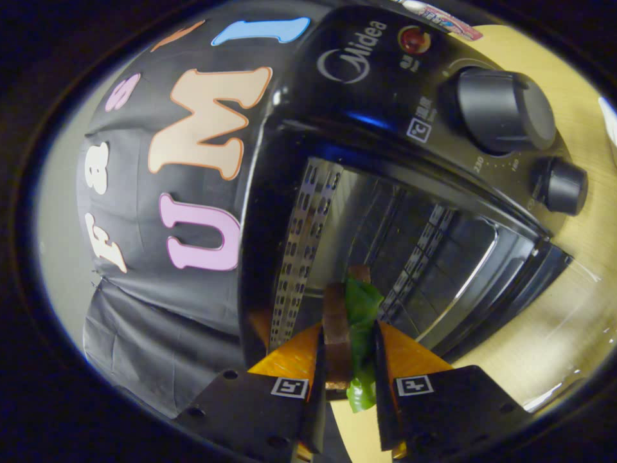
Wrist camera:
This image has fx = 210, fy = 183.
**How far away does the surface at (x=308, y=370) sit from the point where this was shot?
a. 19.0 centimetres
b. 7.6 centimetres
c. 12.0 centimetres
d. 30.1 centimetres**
b

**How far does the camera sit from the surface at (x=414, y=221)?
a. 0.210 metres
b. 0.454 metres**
a

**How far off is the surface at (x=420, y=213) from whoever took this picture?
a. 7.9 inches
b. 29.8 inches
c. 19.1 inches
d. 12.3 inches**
a

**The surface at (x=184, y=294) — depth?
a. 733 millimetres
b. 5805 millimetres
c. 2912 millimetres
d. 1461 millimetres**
a

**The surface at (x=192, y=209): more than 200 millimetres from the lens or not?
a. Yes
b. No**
a

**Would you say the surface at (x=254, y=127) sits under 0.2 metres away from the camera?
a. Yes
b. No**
b

